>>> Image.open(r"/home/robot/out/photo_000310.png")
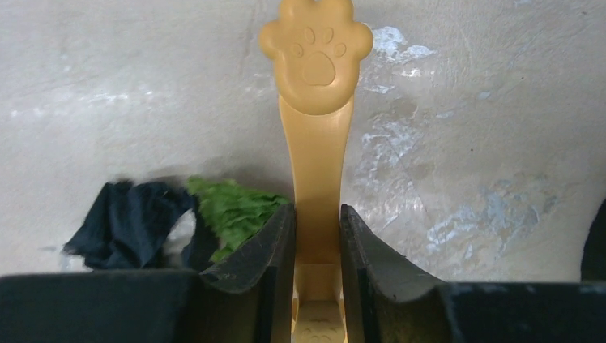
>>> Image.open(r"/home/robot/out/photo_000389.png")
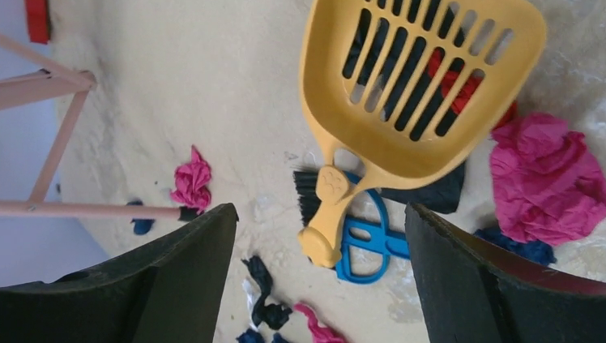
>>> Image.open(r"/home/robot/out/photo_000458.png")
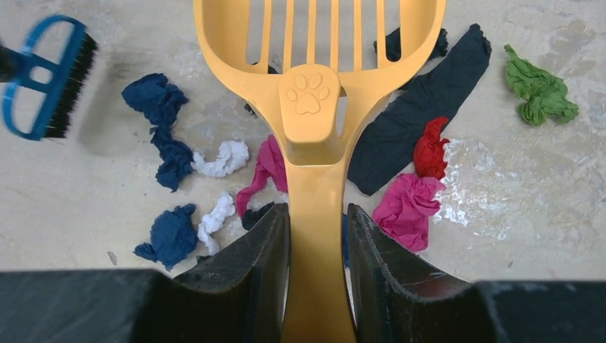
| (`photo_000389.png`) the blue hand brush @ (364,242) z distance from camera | 281mm |
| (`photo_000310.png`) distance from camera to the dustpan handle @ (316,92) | 122mm |
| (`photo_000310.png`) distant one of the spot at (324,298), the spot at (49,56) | The spot at (49,56) |
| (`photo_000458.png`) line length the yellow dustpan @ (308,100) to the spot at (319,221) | 41mm |
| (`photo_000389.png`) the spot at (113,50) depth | 386mm |
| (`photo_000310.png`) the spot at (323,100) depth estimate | 123mm |
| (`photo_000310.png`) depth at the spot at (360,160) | 192mm |
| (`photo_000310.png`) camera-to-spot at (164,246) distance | 200mm |
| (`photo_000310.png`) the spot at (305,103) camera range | 123mm |
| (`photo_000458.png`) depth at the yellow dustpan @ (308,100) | 108mm |
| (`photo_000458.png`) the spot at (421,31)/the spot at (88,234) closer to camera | The spot at (421,31) |
